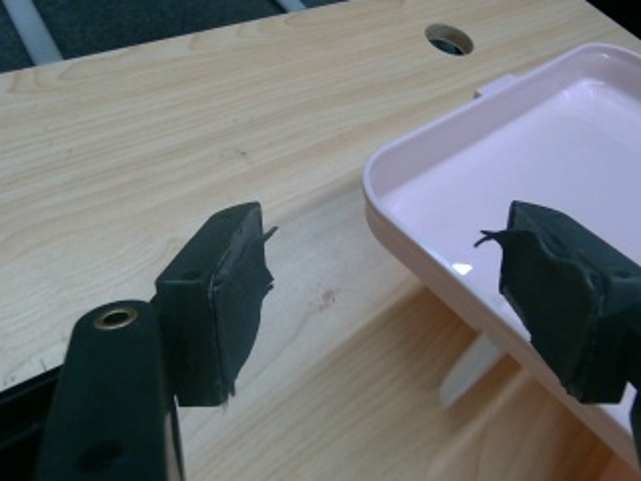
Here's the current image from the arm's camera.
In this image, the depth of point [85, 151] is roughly 0.271 m.
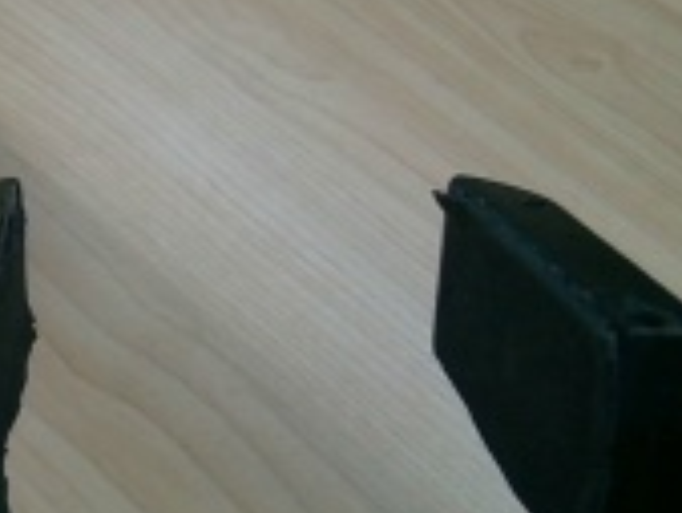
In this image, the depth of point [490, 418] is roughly 0.095 m.
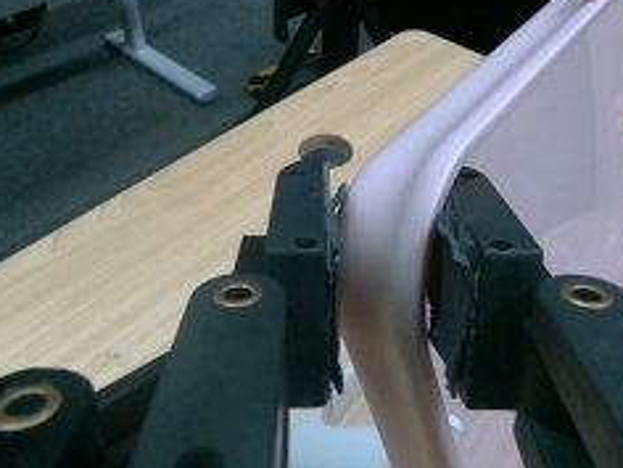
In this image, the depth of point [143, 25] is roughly 1.920 m.
